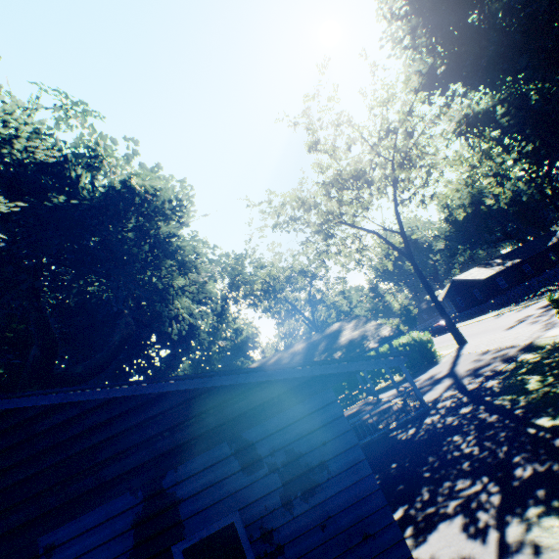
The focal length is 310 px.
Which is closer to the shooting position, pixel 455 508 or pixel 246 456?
pixel 246 456

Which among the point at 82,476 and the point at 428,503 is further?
the point at 428,503

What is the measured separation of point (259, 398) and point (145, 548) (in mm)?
2565

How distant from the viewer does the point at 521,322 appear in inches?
944

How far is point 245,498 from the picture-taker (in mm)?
4822

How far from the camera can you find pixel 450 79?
25700 mm

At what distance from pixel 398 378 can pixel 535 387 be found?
54.8 ft

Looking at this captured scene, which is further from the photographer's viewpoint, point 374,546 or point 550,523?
point 550,523

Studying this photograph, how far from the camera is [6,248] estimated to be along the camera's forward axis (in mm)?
14538

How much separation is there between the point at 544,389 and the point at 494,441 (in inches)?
135

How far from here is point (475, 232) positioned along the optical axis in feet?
210

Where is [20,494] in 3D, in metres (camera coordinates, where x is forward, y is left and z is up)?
(4.88, 3.88, -3.23)

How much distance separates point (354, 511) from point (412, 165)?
89.4 feet

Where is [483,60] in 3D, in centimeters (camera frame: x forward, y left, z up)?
(1980, -1332, 1432)

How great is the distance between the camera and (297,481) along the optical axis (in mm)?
4886

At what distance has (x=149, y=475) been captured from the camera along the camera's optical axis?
494 cm

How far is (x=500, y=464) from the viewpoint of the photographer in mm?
7586

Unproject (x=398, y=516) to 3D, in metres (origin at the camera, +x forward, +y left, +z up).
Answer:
(7.65, -2.93, -5.79)

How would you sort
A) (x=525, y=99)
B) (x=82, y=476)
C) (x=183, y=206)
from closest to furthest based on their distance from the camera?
1. (x=82, y=476)
2. (x=183, y=206)
3. (x=525, y=99)

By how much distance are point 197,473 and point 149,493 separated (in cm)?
75

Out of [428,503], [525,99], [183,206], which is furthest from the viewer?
[525,99]

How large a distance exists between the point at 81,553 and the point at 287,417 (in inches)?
135

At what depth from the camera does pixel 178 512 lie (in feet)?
15.7
